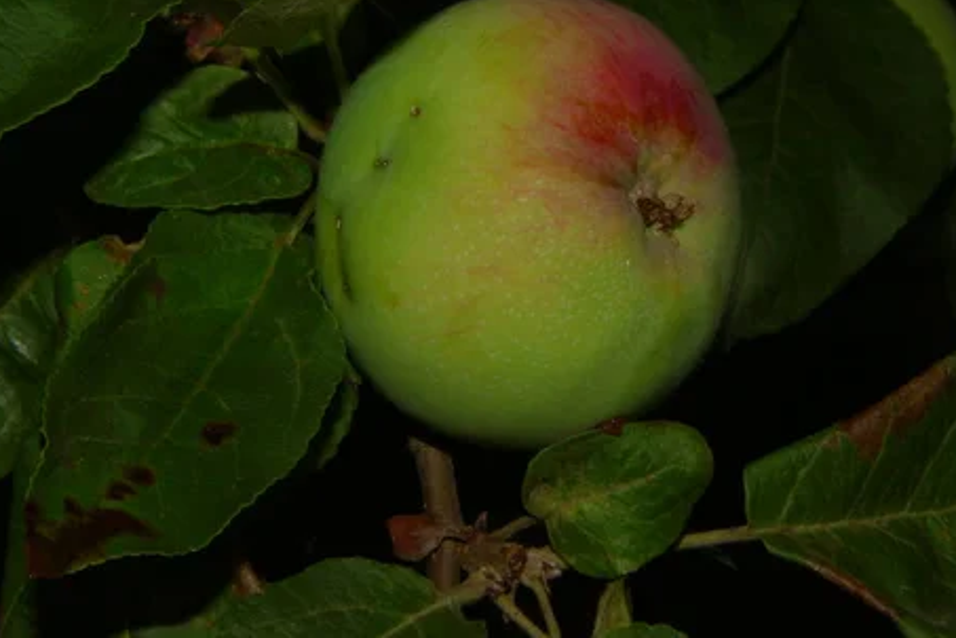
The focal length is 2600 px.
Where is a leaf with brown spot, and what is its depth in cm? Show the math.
Position in the image: (186, 389)
Opposite edges: (64, 571), (288, 220)
Size in the image = sqrt((288 - 64)^2 + (571 - 220)^2) = 416 px
Actual size ≈ 6.2 cm
Depth = focal length * actual size / size in the image = 2600 * 6.2 / 416 = 38.8 cm
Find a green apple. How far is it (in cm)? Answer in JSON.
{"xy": [528, 218], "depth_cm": 38.4}
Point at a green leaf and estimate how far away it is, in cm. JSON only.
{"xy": [836, 144], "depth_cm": 48.1}
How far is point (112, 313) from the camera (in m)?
0.390
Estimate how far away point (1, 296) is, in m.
0.429
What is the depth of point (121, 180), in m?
0.413
